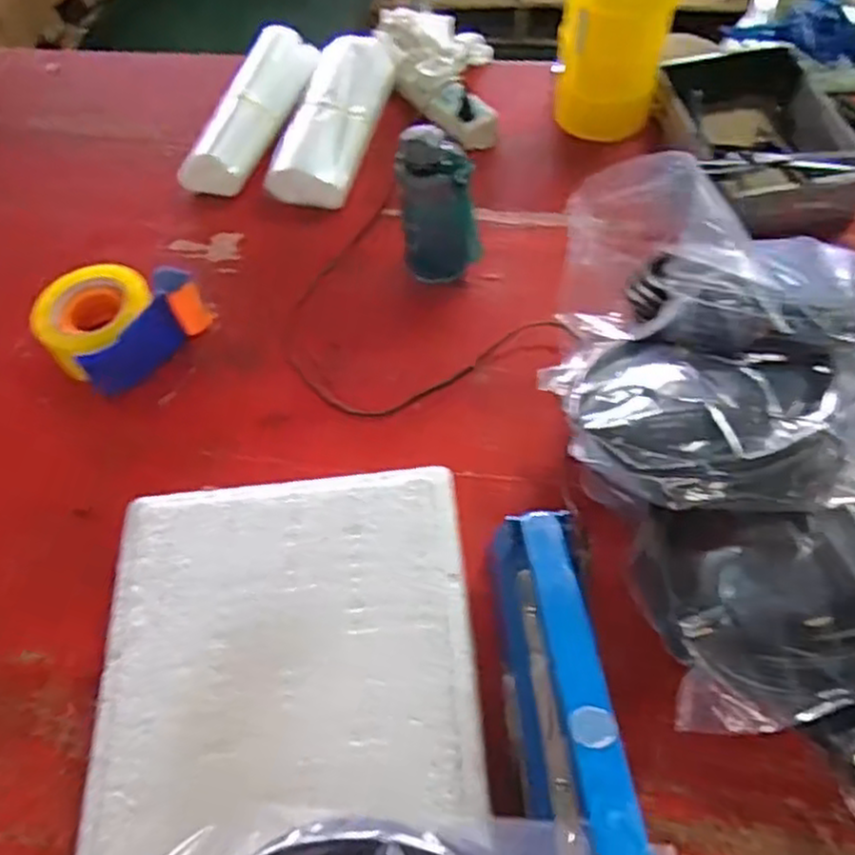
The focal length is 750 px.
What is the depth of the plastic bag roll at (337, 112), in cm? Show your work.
Edge pixels: (370, 36), (299, 206)
True size ≈ 23.9 cm
Size in the image = √((370 - 299)² + (206 - 36)²) = 184 px
Depth = focal length × true size / size in the image = 750 × 23.9 / 184 = 97.4 cm
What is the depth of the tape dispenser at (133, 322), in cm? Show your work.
Edge pixels: (63, 370), (187, 271)
True size ≈ 17.0 cm
Size in the image = √((187 - 63)² + (370 - 271)²) = 159 px
Depth = focal length × true size / size in the image = 750 × 17.0 / 159 = 80.2 cm
